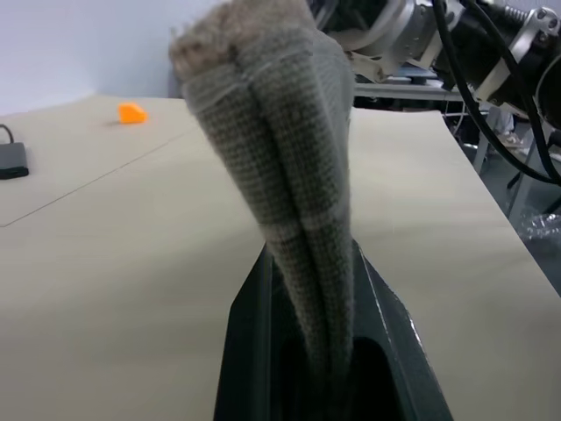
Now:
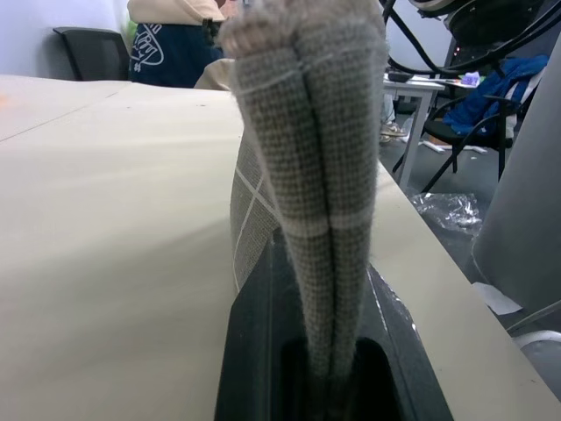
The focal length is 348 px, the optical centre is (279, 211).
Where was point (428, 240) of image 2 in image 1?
[528, 264]
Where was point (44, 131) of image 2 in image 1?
[175, 145]
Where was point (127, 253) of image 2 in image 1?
[237, 251]
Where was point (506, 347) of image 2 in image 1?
out of view
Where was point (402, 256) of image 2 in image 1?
[496, 277]
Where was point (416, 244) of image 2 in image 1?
[514, 267]
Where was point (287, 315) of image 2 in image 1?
on the gripper
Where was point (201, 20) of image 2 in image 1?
hidden
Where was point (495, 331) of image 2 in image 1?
out of view
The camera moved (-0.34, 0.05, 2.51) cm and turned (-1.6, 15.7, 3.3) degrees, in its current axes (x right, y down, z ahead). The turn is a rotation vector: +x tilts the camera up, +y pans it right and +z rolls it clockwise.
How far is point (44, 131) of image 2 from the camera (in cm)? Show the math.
Same point in image 1: (175, 145)
Lens distortion: small
Without the rotation = (175, 145) rotated by (1.6, -15.7, -3.3) degrees = (53, 135)
Disparity in x = 53 - 44 = 9 px, too small to triangulate
Depth by eye ≈ 38.3 cm
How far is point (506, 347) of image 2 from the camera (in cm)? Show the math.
Same point in image 1: out of view, so can't triangulate
Depth by eye ≈ 15.6 cm
